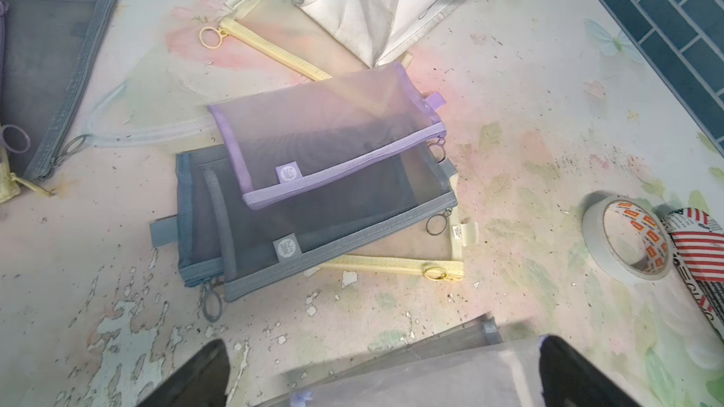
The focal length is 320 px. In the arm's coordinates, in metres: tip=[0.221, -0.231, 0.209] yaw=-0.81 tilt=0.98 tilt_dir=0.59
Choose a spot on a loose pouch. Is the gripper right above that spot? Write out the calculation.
Loose pouch: at (456, 378)
Going straight down, the gripper lands at: (326, 344)
Offset right in the image ≈ 0.115 m
Offset up in the image ≈ -0.025 m
Image right, in the arm's axes = (cos(yaw), sin(yaw)) = (cos(-0.81), sin(-0.81)) = (0.689, -0.724)
Image up, in the arm's axes = (-sin(yaw), cos(yaw)) = (0.724, 0.689)
Move = offset right * image right + offset up * image up = 0.115 * (0.689, -0.724) + (-0.025) * (0.724, 0.689) = (0.061, -0.100) m
Goal = tip + move = (0.221, -0.231) + (0.061, -0.100) = (0.282, -0.331) m
Length of the move = sqrt(0.061^2 + (-0.100)^2) = 0.117 m
Lined up (within 0.02 m)? 0.117 >= 0.02, so no
